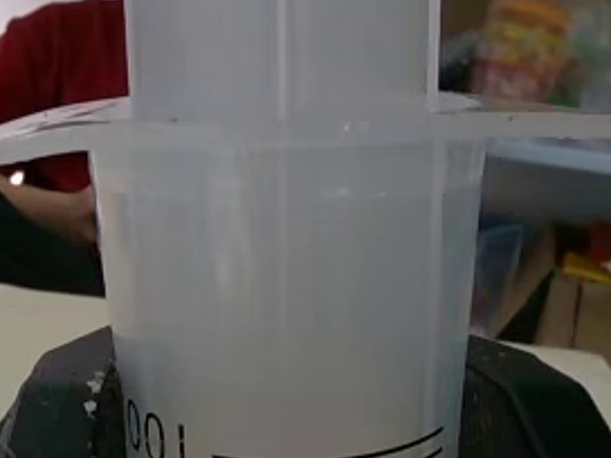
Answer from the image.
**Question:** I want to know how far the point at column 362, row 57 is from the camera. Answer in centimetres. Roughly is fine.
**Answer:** 8 centimetres

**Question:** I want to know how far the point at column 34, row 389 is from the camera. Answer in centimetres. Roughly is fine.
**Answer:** 8 centimetres

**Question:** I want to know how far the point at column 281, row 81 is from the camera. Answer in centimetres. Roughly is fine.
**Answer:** 8 centimetres

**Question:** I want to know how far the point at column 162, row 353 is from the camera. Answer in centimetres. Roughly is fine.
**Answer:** 8 centimetres

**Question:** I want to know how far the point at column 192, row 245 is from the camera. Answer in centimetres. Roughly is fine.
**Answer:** 7 centimetres

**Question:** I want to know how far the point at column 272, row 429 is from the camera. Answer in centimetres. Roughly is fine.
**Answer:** 7 centimetres

